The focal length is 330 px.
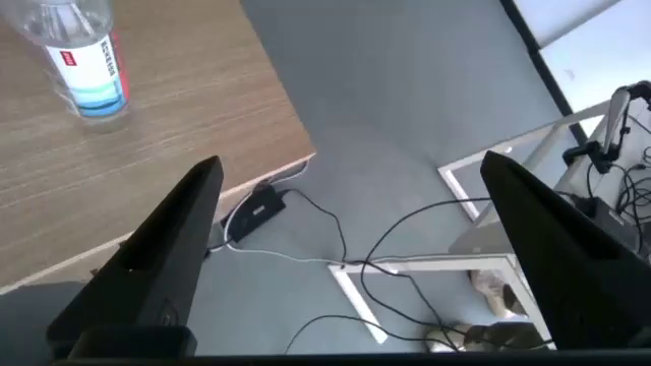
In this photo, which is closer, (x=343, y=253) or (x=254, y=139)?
(x=254, y=139)

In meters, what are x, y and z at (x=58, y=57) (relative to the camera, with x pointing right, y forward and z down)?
(-0.196, 0.243, -0.092)

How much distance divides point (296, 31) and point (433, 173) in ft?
2.964

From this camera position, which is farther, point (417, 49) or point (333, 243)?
point (417, 49)

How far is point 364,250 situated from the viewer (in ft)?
4.376

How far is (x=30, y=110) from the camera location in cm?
31.7

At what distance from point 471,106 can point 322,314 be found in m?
1.386

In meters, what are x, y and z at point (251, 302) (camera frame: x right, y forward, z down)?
(-0.234, 1.080, 0.392)

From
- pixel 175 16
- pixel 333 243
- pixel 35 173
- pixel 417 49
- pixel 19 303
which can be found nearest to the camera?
pixel 35 173

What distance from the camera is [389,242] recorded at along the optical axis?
1.384m

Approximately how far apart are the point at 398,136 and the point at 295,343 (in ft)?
3.193

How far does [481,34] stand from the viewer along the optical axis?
202.3cm

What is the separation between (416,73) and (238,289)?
1322 mm

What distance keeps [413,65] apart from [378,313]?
120.1 centimetres

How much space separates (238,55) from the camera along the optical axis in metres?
0.427

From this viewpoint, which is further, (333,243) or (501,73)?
(501,73)

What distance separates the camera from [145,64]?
373mm

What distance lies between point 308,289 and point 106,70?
102.5 centimetres

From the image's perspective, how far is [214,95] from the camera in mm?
399

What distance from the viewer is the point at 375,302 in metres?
1.275

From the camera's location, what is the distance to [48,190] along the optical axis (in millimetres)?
308

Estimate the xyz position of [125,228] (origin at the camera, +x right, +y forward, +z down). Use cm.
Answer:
(-19.6, 32.7, 4.6)

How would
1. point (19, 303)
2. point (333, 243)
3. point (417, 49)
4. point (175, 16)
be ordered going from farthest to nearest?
point (417, 49)
point (333, 243)
point (19, 303)
point (175, 16)
